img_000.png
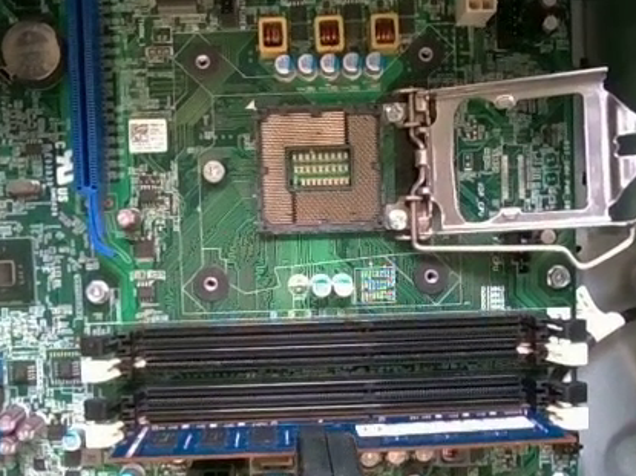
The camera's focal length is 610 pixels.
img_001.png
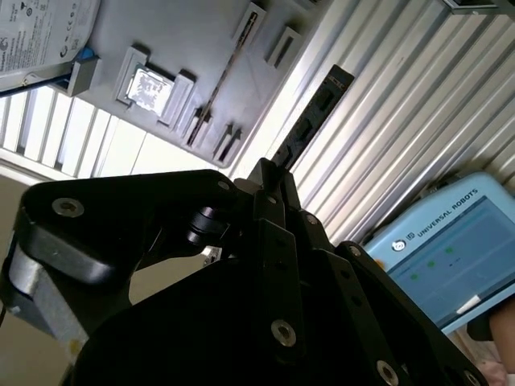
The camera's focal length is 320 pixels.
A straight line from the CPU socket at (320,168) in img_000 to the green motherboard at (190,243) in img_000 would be 5.1 cm long.
